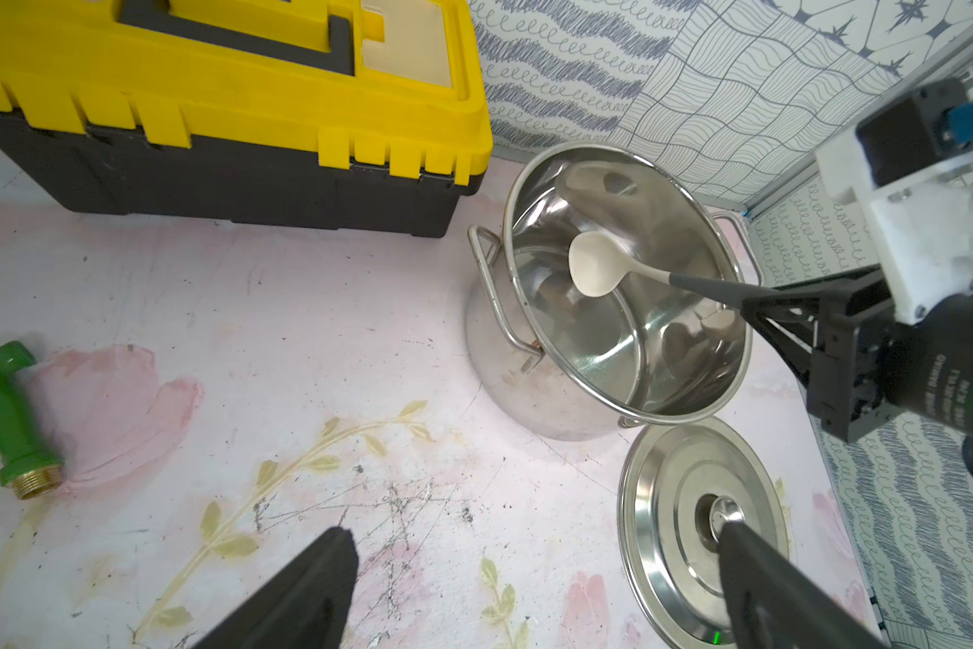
does the gripper's pointing line pass within 5.1 centimeters of the spoon
Answer yes or no.
no
Approach-axis distance from fingertips to the round steel lid, please. [centimetres]
28.4 centimeters
I need to line up with the round steel lid. How far sideways (centimetres)?
20.2 centimeters to the right
Checking alignment with the pot seen at 579,345: does the arm go left or right?
right
What's the approach distance from the fingertips to the spoon (centimetres)?
39.9 centimeters
